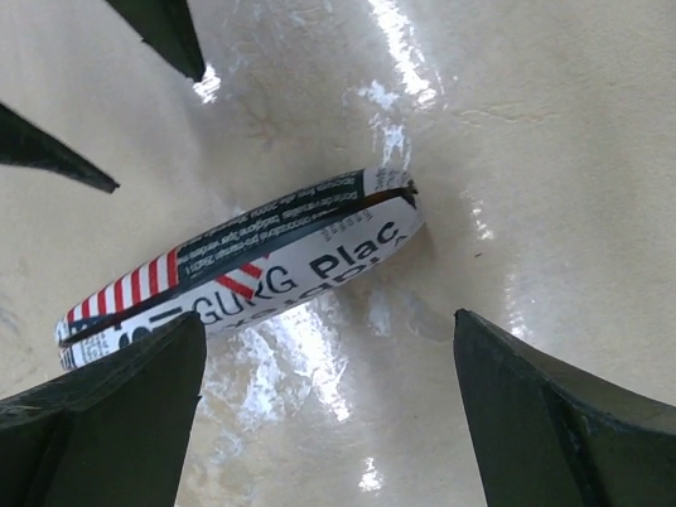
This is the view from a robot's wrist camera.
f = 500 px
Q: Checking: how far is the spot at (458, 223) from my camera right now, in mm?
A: Around 216 millimeters
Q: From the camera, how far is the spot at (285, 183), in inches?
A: Around 9.1 inches
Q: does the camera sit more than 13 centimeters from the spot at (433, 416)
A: Yes
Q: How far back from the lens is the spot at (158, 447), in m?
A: Around 0.107 meters
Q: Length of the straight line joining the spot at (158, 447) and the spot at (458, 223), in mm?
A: Around 153 millimeters
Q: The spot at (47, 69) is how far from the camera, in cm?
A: Around 25.0 centimeters
